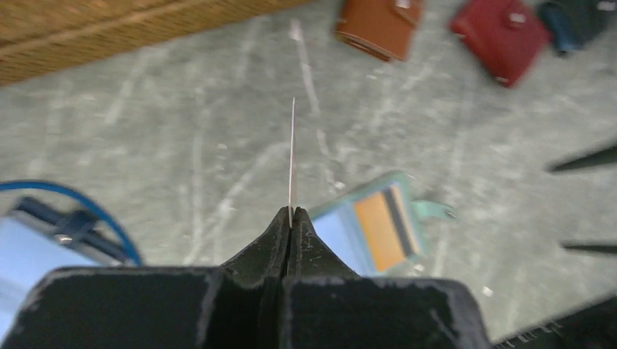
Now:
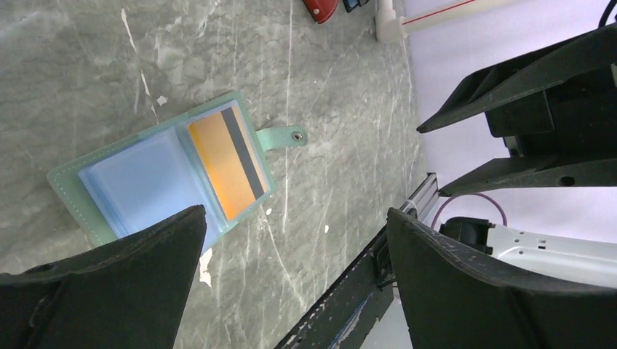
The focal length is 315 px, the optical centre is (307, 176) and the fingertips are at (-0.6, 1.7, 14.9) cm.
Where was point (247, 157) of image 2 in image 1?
[401, 224]
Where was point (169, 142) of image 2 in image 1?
[339, 217]
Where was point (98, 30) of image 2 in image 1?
[305, 146]
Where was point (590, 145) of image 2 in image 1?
out of view
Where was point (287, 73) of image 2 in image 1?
[455, 145]
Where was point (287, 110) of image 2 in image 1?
[451, 179]
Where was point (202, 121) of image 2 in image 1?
[365, 199]
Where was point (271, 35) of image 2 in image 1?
[442, 115]
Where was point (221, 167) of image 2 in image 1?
[376, 232]
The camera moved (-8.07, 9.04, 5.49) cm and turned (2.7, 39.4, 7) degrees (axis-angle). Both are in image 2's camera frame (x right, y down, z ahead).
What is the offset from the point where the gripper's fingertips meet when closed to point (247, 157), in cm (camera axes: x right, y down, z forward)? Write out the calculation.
In image 1: (401, 224)
Lens distortion: small
With the camera's turn undone = (401, 224) rotated by (-2.7, -39.4, -7) degrees = (182, 243)
Shift in y = 243 - 157 = 86 px
Pixels from centre = 243 - 176 = 67 px
Depth = (focal length * move down - pixels from centre * move ahead) / shift = (315 * 9.04 - 67 * 5.49) / 86 = (2847.6 - 367.83) / 86 = 2479.77 / 86 = 28.8 cm
Right of the camera = (x - centre x) * depth / focal length = (247 - 307) * 28.8 / 315 = -5.5 cm
Down from the camera = (y - centre y) * depth / focal length = (157 - 176) * 28.8 / 315 = -1.7 cm
From the fingertips = (right, down, depth) - fingertips = (-5.5, -1.7, 28.8) - (-0.6, 1.7, 14.9) = (-4.9, -3.4, 13.9) cm
Between the fingers? no
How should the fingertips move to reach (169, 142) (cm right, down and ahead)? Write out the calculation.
In image 1: (339, 217)
Lens distortion: small
With the camera's turn undone = (339, 217) rotated by (-2.7, -39.4, -7) degrees = (105, 252)
Shift in y = 252 - 142 = 110 px
Pixels from centre = 252 - 176 = 76 px
Depth = (focal length * move down - pixels from centre * move ahead) / shift = (315 * 9.04 - 76 * 5.49) / 110 = (2847.6 - 417.24) / 110 = 2430.36 / 110 = 22.1 cm
Right of the camera = (x - centre x) * depth / focal length = (169 - 307) * 22.1 / 315 = -9.7 cm
Down from the camera = (y - centre y) * depth / focal length = (142 - 176) * 22.1 / 315 = -2.4 cm
From the fingertips = (right, down, depth) - fingertips = (-9.7, -2.4, 22.1) - (-0.6, 1.7, 14.9) = (-9.1, -4.1, 7.2) cm
Between the fingers? no
